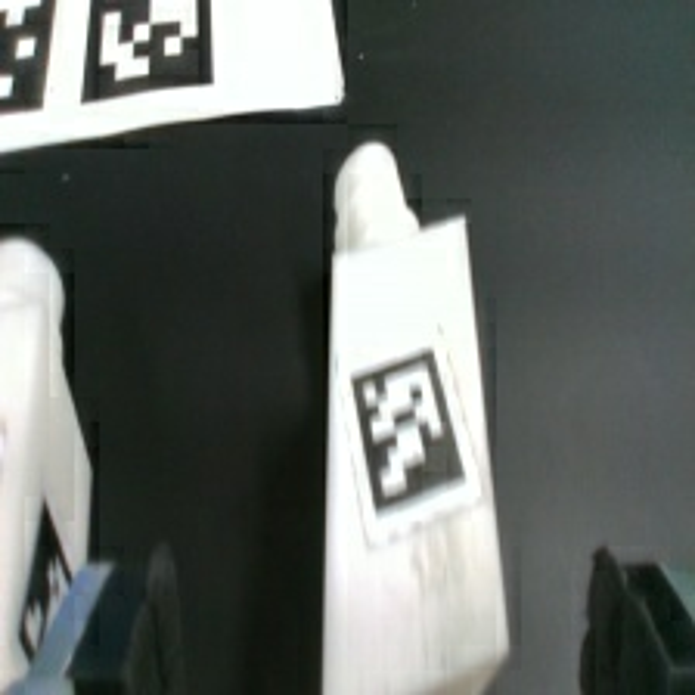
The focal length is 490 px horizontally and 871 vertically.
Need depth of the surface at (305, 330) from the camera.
156 mm
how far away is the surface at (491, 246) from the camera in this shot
172 mm
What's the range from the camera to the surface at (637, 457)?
148 mm
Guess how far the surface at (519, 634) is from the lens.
128 mm
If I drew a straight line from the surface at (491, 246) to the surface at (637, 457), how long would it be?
58 mm
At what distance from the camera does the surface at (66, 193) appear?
168 mm
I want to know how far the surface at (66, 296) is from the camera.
154 mm
